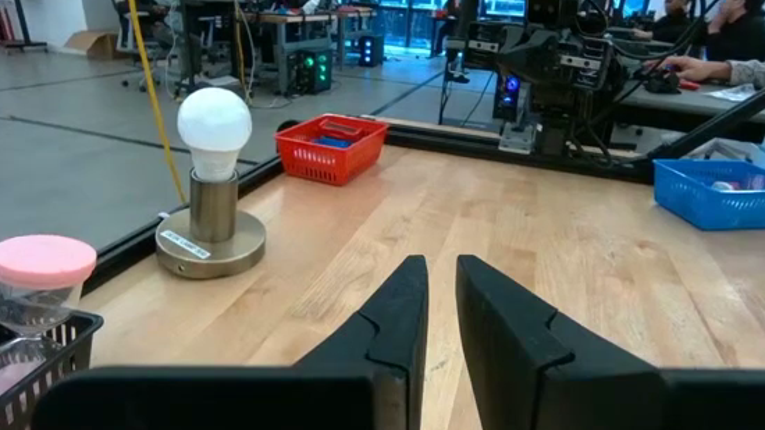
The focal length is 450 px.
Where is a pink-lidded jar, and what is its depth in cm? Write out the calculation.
Position in the image: (41, 263)
Edges: (42, 235), (42, 333)
Apparent size = 333 - 235 = 98 px
Physical size ~ 5.0 cm
Distance = focal length * physical size / apparent size = 450 * 5.0 / 98 = 23.0 cm
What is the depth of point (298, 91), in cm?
419.9
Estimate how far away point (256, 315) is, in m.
0.35
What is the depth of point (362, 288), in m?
0.39
